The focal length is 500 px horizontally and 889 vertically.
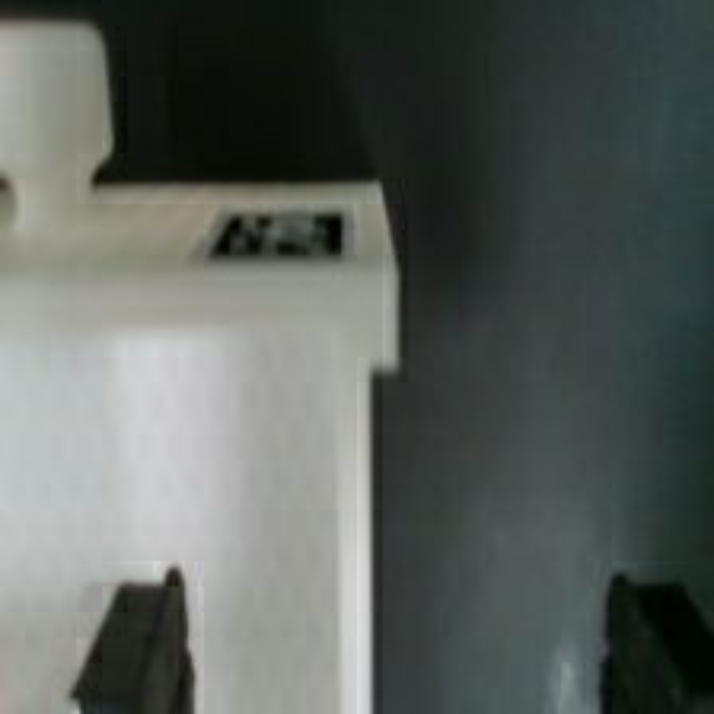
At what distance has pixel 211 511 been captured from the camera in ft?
0.385

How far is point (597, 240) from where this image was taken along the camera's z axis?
109 millimetres

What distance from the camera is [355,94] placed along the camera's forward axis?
10.3cm

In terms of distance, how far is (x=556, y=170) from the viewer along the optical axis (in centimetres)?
10.6

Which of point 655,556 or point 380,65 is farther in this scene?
point 655,556

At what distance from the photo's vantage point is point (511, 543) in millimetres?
121

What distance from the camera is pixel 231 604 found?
0.122m

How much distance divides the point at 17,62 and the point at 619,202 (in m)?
0.112

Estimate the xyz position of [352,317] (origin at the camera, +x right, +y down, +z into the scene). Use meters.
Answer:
(-0.001, -0.003, 0.067)

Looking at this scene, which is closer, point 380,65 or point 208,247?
point 208,247

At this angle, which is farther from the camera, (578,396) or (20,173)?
(578,396)

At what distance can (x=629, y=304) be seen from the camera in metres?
0.112

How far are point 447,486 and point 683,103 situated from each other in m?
0.067

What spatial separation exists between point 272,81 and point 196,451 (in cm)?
4.9

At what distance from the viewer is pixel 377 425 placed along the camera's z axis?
11.5 cm

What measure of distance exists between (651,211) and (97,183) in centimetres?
11.7

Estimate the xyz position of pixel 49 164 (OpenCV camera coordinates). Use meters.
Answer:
(-0.049, -0.017, 0.080)

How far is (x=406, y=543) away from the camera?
12.1cm

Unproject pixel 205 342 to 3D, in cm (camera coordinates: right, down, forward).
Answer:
(-3.4, -0.1, 11.0)

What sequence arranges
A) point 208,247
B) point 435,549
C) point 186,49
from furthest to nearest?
point 435,549 → point 186,49 → point 208,247

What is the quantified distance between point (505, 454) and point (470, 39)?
0.053 metres

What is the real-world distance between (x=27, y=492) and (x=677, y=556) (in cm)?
15.4

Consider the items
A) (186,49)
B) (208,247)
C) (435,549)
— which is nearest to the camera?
(208,247)
